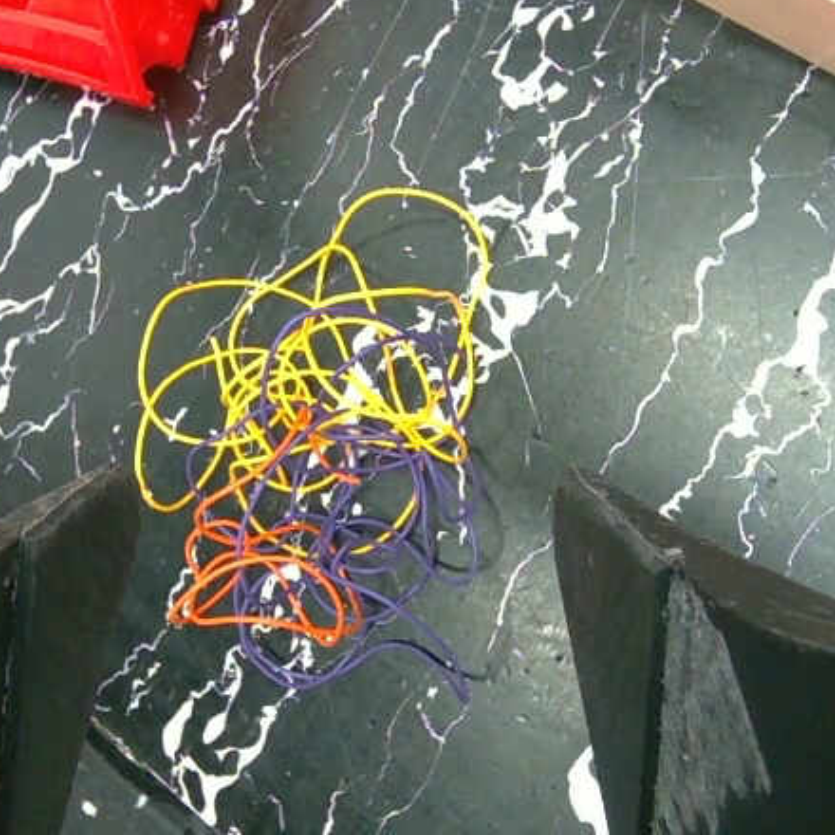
**Ignoring left-right and up-down, how far ahead of the fingers along the tool axis is the red bin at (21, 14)?
[A] 26.3 cm
[B] 48.8 cm
[C] 90.5 cm
[D] 167.9 cm**
[A] 26.3 cm

**What side-to-side motion aligns the claw with the red bin?
[A] left by 14.2 cm
[B] right by 14.2 cm**
[A] left by 14.2 cm

